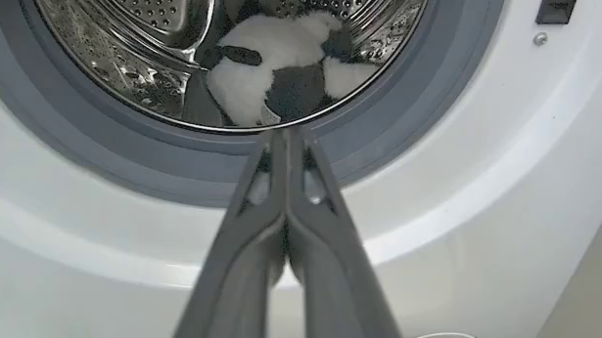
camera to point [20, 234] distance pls 37.3 cm.
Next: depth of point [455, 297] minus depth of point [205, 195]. 8.2 cm.
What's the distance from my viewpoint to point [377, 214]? 40.8 cm.
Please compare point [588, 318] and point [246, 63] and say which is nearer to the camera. Point [246, 63].
